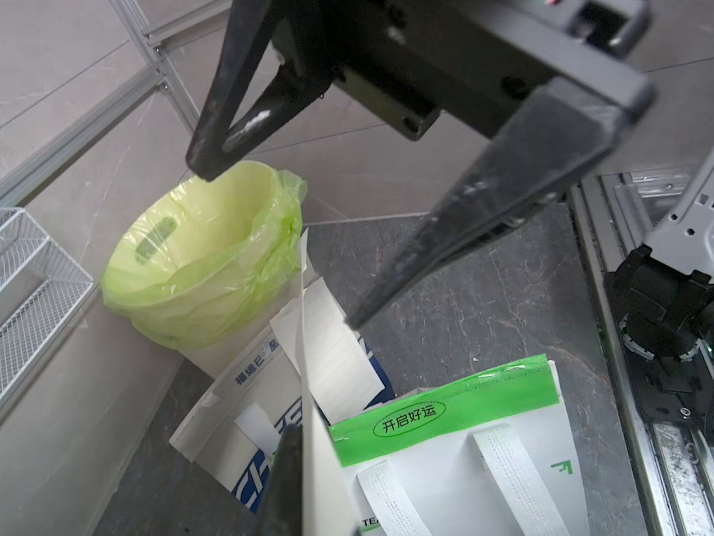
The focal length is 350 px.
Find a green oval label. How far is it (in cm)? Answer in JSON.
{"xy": [406, 419], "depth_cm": 24.6}
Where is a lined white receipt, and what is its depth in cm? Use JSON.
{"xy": [346, 384], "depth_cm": 36.6}
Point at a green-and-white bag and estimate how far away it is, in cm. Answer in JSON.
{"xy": [459, 461], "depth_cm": 25.2}
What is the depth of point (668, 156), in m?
0.584
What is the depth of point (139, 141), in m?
0.714
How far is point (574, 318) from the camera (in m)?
0.497
